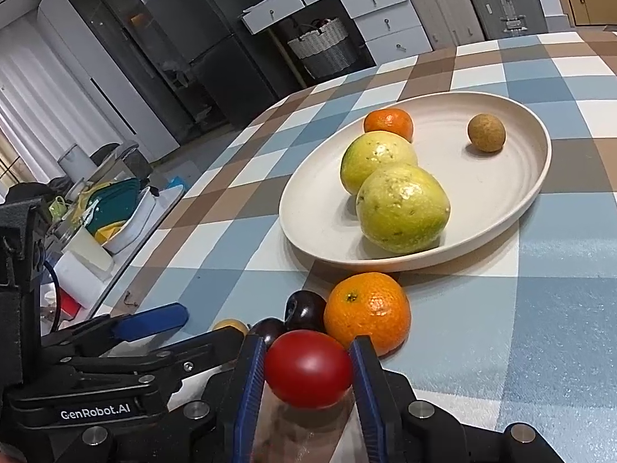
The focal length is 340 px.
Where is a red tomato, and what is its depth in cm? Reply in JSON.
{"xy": [308, 368], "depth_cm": 11.7}
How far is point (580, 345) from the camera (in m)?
0.116
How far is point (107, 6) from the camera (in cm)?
239.9
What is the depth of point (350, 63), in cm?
204.8
